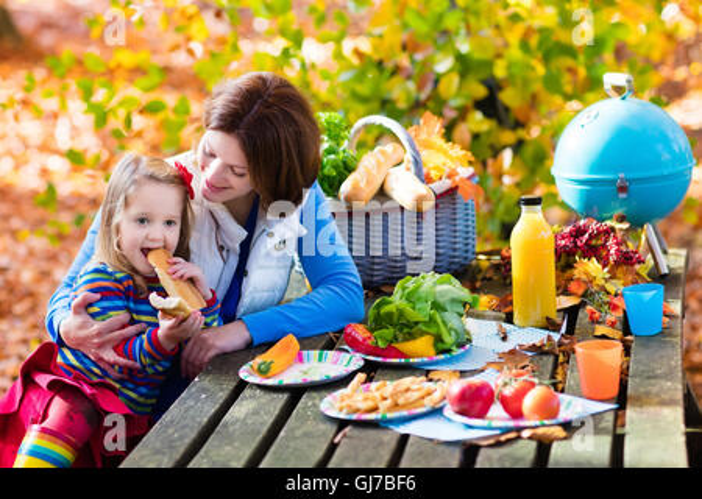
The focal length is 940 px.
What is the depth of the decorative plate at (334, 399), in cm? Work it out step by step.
Endpoints: (320, 402), (444, 402)
Real span ≈ 24.2 cm
Span in the image = 444 - 320 = 124 px
Depth = focal length · real span / span in the image = 940 · 24.2 / 124 = 183.5 cm
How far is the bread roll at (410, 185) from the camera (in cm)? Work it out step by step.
Endpoints: (390, 168), (431, 208)
Real span ≈ 16.9 cm
Span in the image = √((431 - 390)² + (208 - 168)²) = 57 px
Depth = focal length · real span / span in the image = 940 · 16.9 / 57 = 278.7 cm
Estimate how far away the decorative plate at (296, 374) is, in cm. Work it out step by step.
Endpoints: (237, 374), (364, 362)
Real span ≈ 29.1 cm
Span in the image = √((364 - 237)² + (374 - 362)²) = 128 px
Depth = focal length · real span / span in the image = 940 · 29.1 / 128 = 213.7 cm
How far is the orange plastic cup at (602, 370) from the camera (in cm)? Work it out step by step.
Endpoints: (598, 339), (598, 400)
Real span ≈ 12.5 cm
Span in the image = 400 - 339 = 61 px
Depth = focal length · real span / span in the image = 940 · 12.5 / 61 = 192.6 cm
